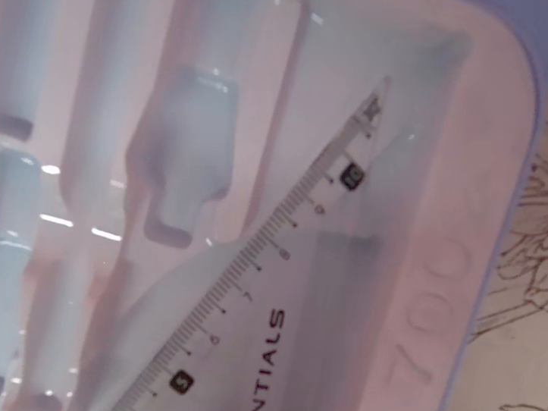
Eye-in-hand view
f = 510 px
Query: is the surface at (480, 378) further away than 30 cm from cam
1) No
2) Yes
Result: 1) No
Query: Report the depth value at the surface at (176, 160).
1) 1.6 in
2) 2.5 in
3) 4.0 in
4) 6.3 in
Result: 3) 4.0 in
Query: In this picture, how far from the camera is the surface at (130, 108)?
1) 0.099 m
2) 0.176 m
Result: 1) 0.099 m
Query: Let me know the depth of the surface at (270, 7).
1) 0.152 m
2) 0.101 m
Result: 2) 0.101 m
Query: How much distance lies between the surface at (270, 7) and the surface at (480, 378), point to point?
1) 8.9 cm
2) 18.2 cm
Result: 1) 8.9 cm
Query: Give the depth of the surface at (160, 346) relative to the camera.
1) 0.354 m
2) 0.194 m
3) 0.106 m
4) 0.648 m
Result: 3) 0.106 m
